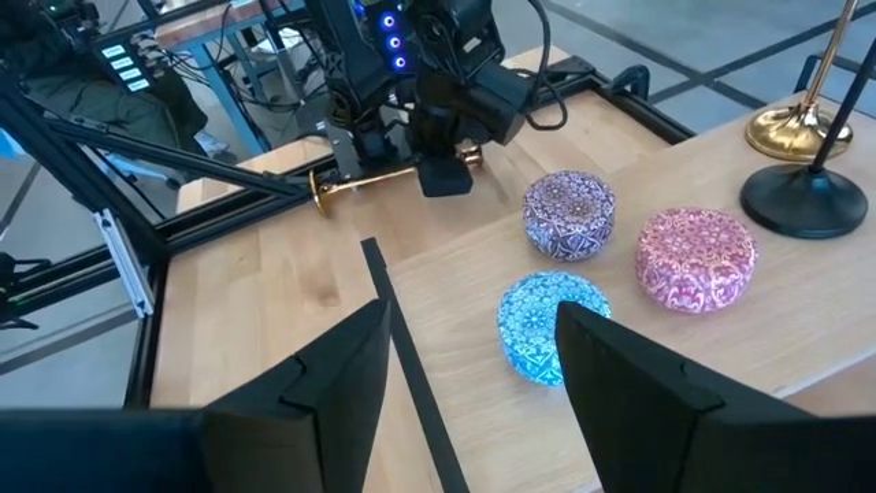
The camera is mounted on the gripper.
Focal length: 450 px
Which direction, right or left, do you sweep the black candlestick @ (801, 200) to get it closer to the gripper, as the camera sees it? left
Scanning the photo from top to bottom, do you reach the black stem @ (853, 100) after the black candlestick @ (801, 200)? no
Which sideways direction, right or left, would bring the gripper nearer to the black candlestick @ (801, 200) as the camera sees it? right
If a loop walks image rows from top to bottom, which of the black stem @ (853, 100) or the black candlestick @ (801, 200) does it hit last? the black candlestick
